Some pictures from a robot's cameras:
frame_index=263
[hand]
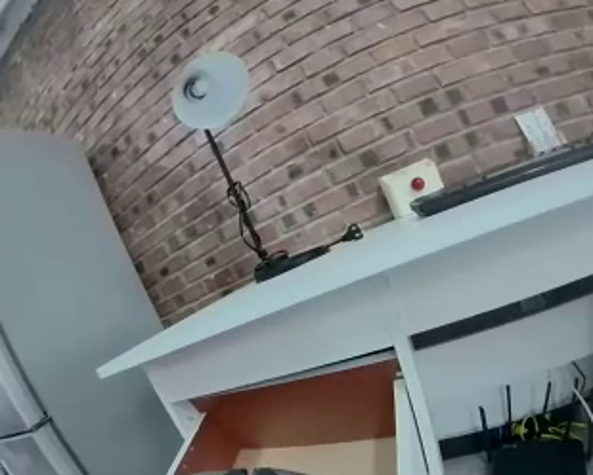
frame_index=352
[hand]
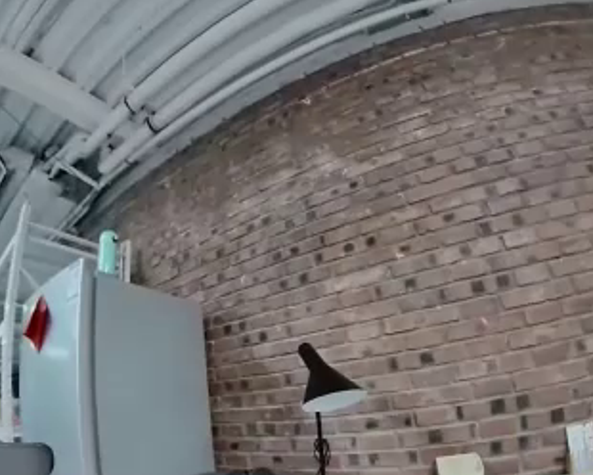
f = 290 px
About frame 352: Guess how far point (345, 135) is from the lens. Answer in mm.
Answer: 1200
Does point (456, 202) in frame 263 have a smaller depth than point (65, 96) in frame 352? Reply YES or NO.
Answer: YES
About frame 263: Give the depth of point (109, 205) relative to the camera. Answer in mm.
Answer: 945
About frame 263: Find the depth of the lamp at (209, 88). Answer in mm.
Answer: 494
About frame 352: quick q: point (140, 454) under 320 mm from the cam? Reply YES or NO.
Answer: NO
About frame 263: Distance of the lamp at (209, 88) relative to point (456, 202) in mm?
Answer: 425
